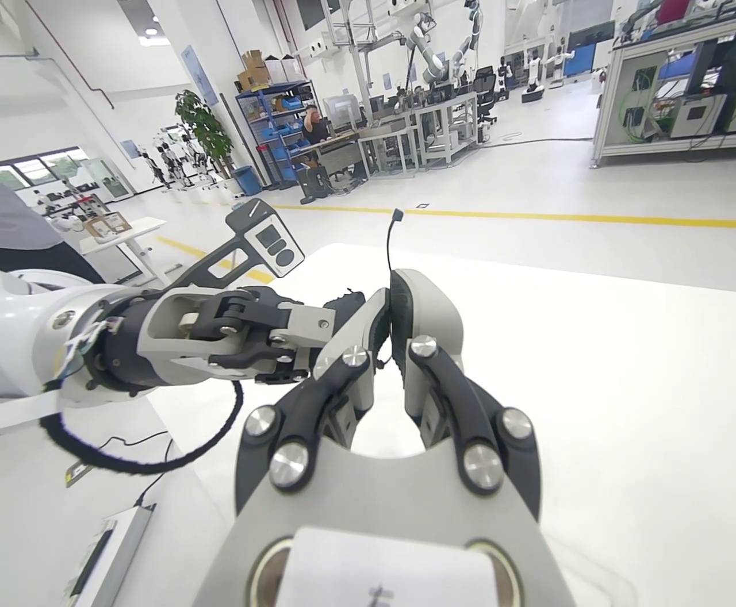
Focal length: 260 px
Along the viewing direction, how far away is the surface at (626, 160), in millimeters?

2498 mm

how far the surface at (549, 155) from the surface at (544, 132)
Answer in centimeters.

118.3 cm

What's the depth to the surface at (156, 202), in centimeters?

543.9 cm

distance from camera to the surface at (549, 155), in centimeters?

311.1 cm

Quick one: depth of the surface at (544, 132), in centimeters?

391.8 cm

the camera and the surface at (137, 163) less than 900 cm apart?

Yes

